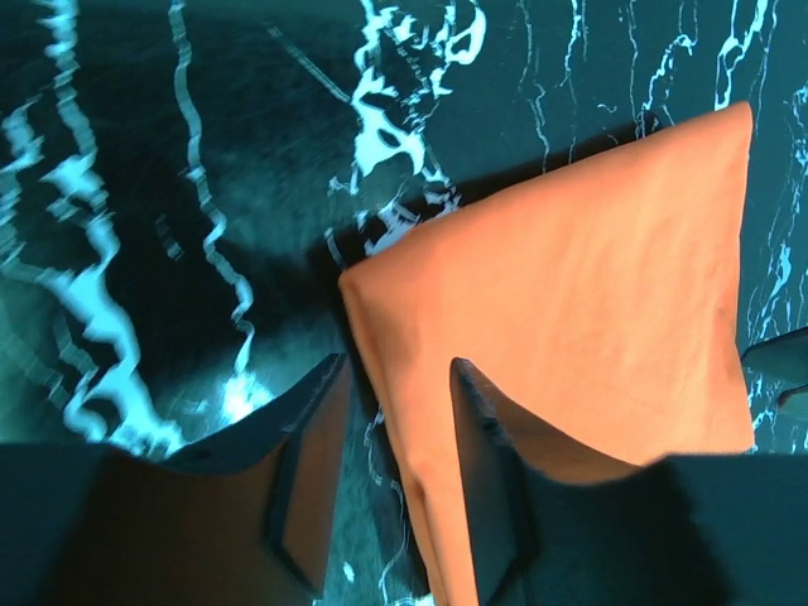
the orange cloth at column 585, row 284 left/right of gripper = Right.
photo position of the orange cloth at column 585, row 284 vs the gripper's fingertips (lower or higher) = Higher.
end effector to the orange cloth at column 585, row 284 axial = 6 cm.
